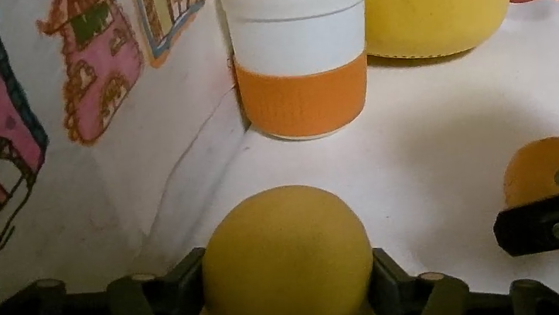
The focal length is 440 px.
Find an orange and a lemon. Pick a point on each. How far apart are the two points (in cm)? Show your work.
Orange: at (549, 170), depth ~ 14.7 cm
Lemon: at (286, 283), depth ~ 11.4 cm
Offset across the image ~ 10.6 cm
Depth offset = 14.7 - 11.4 = 3.3 cm
Distance = sqrt(offset across the image**2 + depth offset**2) = sqrt(10.6**2 + 3.3**2) = 11.1 cm
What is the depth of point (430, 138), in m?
0.241
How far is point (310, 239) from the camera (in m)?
0.121
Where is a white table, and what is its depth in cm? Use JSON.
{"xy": [546, 73], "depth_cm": 28.5}
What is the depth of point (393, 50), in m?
0.302
